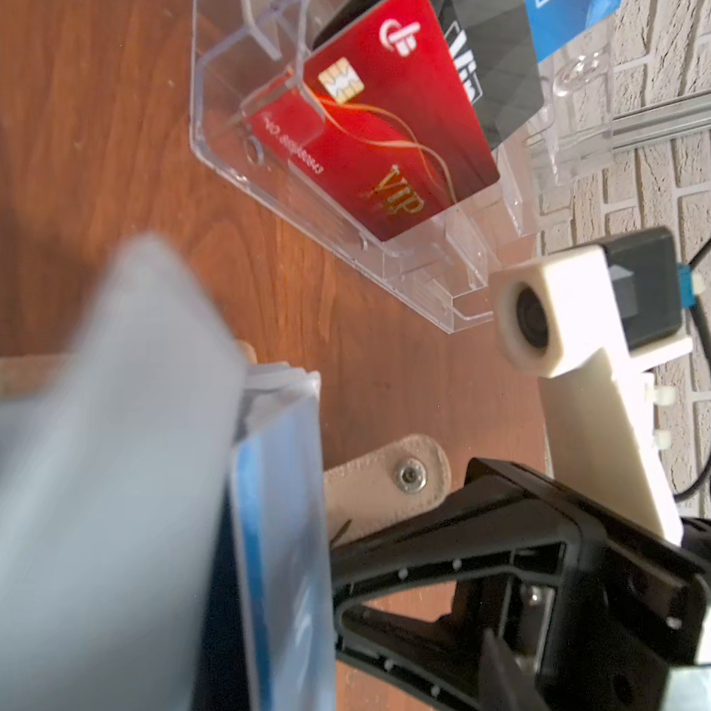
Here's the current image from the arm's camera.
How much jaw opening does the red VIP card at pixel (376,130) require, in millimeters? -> 54 mm
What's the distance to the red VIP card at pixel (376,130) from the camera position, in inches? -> 5.5 in
